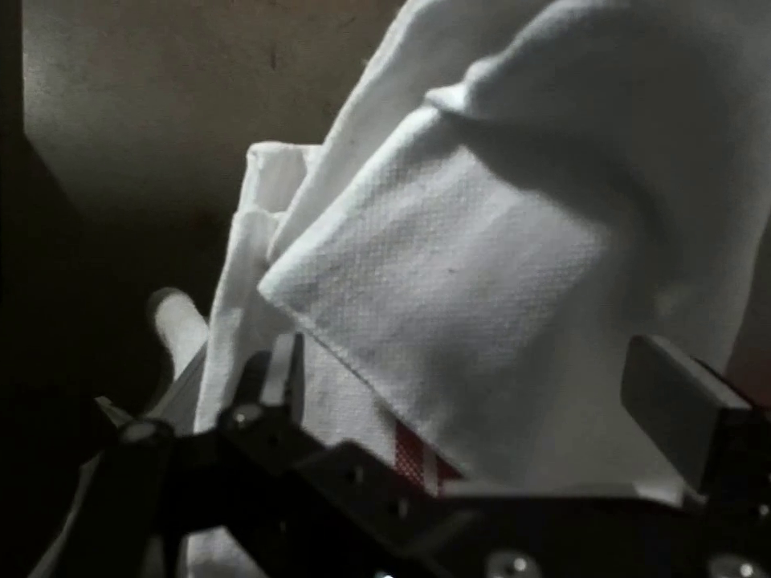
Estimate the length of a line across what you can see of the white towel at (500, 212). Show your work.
Actual size ≈ 14.4 cm
Edges: (249, 165), (753, 261)
Apparent size = sqrt((753 - 249)^2 + (261 - 165)^2) = 513 px
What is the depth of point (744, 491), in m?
0.090
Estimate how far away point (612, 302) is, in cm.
15.7
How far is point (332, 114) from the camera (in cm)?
111.6
